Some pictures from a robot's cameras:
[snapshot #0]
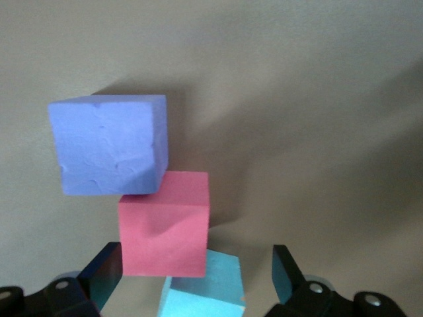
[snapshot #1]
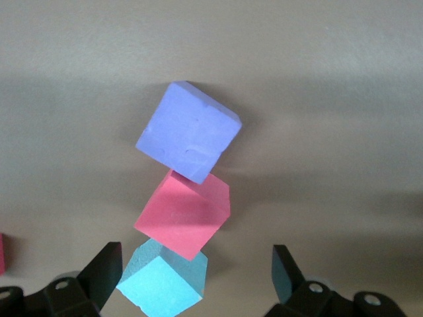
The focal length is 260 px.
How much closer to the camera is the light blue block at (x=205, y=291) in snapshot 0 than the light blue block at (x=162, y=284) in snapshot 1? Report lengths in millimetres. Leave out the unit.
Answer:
38
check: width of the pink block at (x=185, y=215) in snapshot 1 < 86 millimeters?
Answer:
Yes
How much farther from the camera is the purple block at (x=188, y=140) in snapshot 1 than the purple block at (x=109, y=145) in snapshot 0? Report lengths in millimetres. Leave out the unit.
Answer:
41
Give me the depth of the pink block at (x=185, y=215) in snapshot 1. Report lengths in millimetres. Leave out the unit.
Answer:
212
